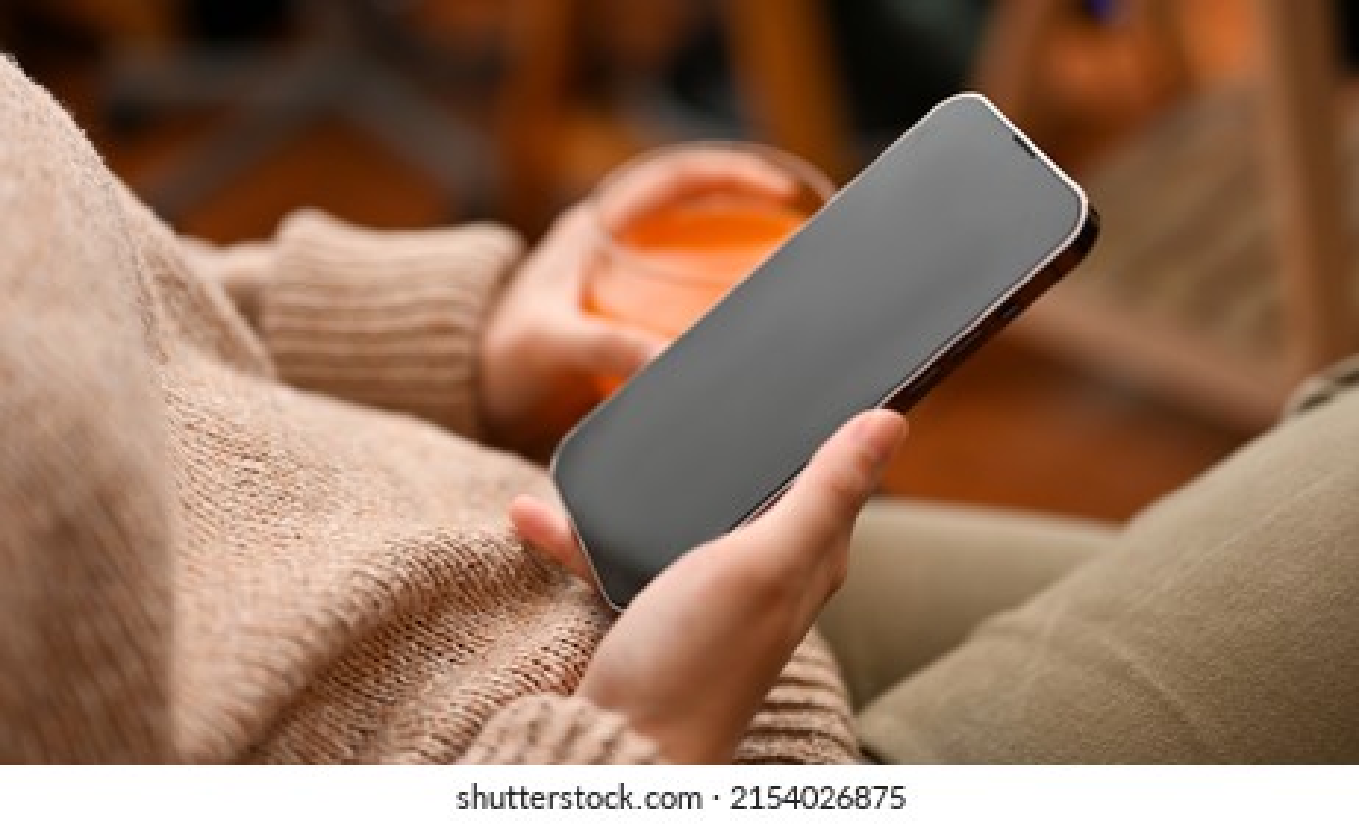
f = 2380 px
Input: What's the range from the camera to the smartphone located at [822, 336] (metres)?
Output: 0.588 metres.
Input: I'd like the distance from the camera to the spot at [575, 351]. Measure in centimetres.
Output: 68.8 centimetres.
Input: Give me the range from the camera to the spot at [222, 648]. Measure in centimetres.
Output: 50.2 centimetres.
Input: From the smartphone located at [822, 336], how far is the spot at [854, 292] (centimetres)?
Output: 1.4 centimetres.
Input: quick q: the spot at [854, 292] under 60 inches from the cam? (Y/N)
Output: Y.
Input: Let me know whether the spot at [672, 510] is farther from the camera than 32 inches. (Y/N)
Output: N.
